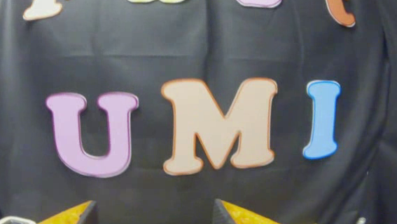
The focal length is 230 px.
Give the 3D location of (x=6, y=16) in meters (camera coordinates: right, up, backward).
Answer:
(-0.746, 0.457, -0.602)

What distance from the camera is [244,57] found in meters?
0.701

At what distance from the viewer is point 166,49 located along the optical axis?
2.202ft

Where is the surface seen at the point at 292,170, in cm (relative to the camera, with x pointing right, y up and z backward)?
(33.0, -22.4, -72.4)

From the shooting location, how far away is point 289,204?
73.0 cm

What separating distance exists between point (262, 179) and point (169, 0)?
0.746 m

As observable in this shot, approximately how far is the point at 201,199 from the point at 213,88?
0.399 meters

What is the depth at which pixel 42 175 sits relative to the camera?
0.618 m

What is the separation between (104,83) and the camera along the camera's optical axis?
0.647m

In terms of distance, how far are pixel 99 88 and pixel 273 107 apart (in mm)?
547

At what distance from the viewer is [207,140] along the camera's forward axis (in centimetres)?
67.7

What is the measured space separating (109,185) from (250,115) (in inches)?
19.73

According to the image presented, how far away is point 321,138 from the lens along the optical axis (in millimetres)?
737

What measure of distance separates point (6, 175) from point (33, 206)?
168mm

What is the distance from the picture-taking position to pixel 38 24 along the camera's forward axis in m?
0.627

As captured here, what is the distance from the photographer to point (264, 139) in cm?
70.1

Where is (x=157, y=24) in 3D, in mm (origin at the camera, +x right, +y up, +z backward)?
(-120, 317, -673)

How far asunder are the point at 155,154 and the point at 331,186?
2.285ft
